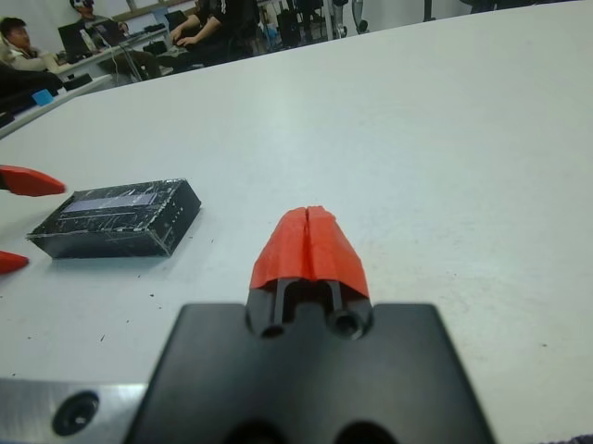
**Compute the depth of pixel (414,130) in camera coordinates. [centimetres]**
23.1 centimetres

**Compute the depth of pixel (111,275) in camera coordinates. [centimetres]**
17.7 centimetres

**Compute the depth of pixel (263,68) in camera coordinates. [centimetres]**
52.5 centimetres

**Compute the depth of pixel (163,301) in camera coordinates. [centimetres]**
15.2 centimetres

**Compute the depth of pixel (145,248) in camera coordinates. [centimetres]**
17.5 centimetres

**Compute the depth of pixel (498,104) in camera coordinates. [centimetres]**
23.5 centimetres

